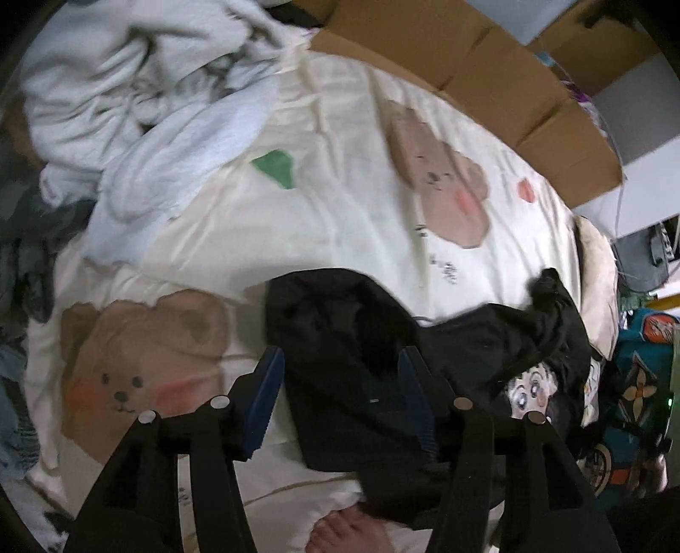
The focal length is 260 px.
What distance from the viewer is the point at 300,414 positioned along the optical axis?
193 millimetres

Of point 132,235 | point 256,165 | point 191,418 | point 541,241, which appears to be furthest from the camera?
point 541,241

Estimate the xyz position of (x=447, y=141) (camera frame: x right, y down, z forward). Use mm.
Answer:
(156, -210, 318)

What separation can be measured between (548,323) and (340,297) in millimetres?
296

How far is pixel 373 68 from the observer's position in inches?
12.55

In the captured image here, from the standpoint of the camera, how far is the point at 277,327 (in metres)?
0.197

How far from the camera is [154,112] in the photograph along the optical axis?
0.165m

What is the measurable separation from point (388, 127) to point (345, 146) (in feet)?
0.256

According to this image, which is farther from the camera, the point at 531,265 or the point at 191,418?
the point at 531,265

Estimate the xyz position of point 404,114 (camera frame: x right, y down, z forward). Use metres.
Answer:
(0.092, -0.244, 0.306)

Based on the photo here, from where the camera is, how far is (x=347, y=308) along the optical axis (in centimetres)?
21.0

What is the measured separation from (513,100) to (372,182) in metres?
0.425

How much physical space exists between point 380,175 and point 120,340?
0.318m

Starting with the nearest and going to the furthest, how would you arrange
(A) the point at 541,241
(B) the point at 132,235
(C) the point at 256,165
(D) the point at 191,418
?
1. (D) the point at 191,418
2. (B) the point at 132,235
3. (C) the point at 256,165
4. (A) the point at 541,241

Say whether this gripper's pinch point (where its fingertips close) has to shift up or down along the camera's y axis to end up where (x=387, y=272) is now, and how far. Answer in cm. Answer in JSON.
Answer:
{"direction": "up", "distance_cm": 4.7}

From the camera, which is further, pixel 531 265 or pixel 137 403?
pixel 531 265

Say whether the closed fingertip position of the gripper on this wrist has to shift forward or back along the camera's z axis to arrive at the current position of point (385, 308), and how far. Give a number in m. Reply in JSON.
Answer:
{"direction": "forward", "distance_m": 0.085}

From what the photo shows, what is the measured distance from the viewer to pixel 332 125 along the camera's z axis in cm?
27.2

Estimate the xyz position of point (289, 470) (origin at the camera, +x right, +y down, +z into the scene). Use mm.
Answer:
(-46, 169, 190)

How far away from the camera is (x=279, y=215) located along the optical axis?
0.235 m

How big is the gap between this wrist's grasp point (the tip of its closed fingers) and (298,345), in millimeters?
74

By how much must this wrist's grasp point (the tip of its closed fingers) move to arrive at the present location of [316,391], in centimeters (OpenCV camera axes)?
(-1.9, 4.9, 6.3)

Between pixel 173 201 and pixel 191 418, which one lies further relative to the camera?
pixel 173 201

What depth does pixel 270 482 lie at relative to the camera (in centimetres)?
18.2

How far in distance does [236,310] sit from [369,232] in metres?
0.146

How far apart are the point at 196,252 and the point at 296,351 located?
0.417ft

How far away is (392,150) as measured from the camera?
0.939 ft
